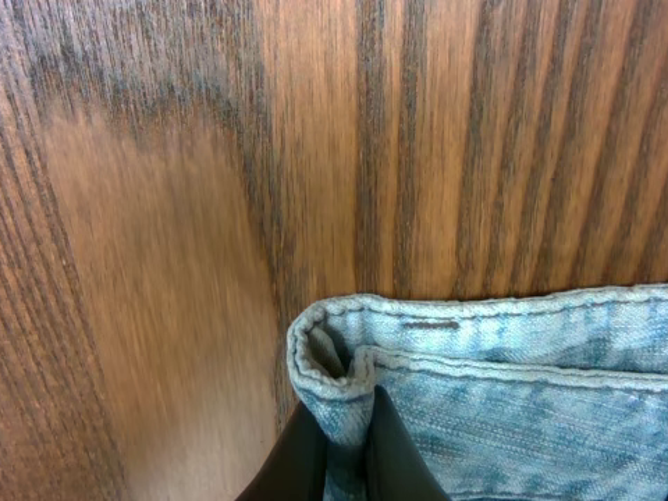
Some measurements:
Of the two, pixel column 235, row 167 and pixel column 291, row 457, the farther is pixel column 235, row 167.
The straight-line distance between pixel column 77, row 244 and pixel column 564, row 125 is 10 cm.
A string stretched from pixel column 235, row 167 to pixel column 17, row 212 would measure 5 cm.
